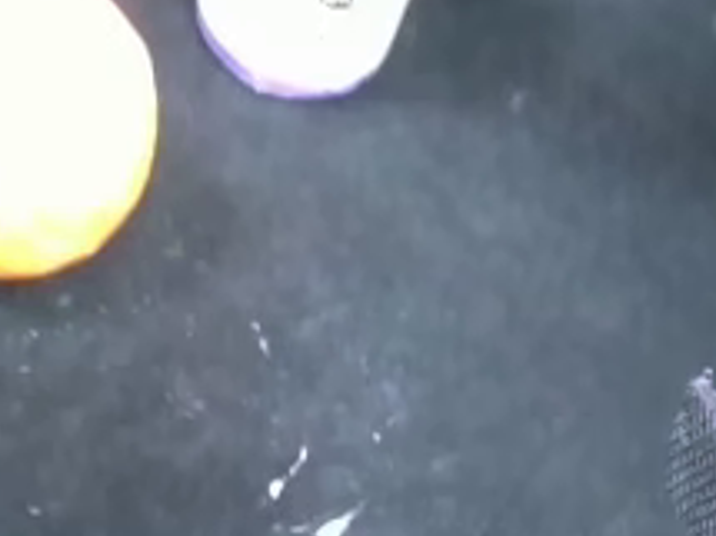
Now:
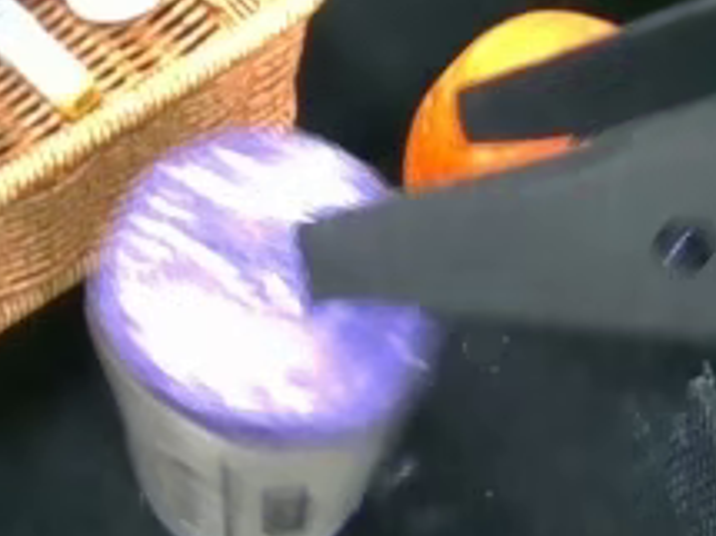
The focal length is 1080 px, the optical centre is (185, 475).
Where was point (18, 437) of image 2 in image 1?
out of view
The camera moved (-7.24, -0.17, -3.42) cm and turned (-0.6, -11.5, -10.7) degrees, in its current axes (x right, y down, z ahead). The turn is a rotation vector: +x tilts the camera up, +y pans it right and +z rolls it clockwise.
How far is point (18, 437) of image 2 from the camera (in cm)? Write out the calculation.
Match in image 1: out of view, so can't triangulate
Depth by eye ≈ 31.1 cm
